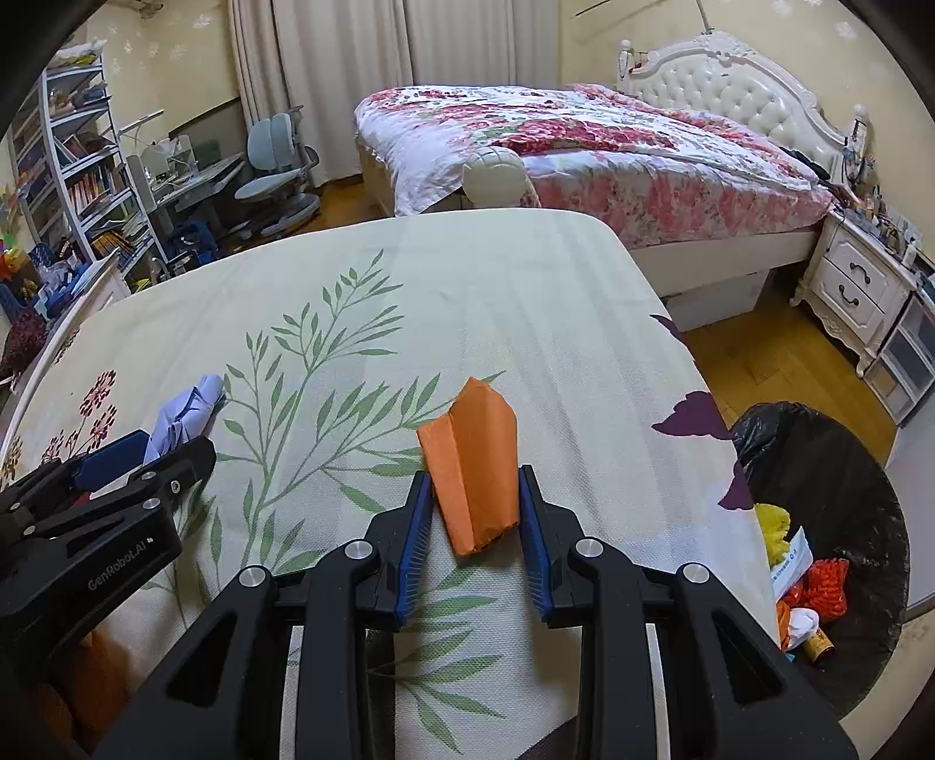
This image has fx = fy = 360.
Find the true width of the orange wrapper @ [468, 447]. (Unit: millimeters) Return JSON.
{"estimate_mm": 28}
